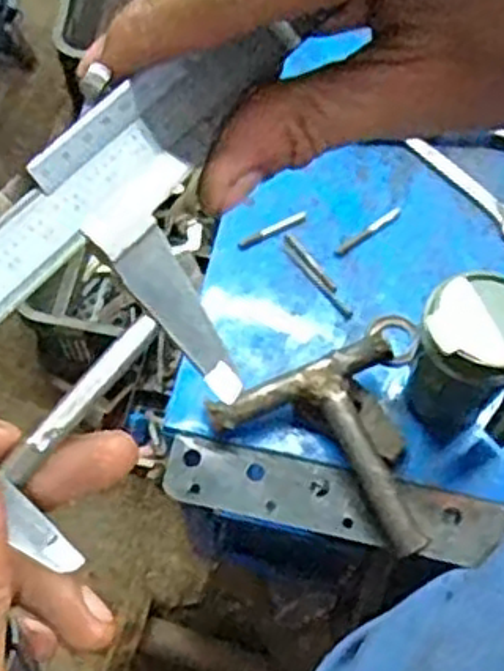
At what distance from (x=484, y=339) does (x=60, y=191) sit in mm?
499

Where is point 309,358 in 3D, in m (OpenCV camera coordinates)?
(0.051, 0.021, 0.810)

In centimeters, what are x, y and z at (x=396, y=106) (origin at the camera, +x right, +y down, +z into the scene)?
(3.4, -5.3, 21.7)

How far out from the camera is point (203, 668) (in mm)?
1300

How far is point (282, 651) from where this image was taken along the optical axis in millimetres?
1332

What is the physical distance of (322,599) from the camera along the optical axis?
1335mm

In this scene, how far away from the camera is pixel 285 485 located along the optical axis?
2.446 feet

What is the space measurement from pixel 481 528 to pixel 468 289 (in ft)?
0.681

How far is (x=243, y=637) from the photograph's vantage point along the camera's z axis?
134.4cm

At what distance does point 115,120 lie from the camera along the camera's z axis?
20.5cm

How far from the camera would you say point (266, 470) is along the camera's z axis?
0.752 meters

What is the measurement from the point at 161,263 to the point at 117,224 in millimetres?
13

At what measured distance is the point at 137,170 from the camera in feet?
0.680

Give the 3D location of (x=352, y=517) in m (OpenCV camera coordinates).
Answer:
(0.081, 0.148, 0.731)

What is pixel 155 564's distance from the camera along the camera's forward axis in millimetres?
1390

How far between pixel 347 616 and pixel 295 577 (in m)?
0.094
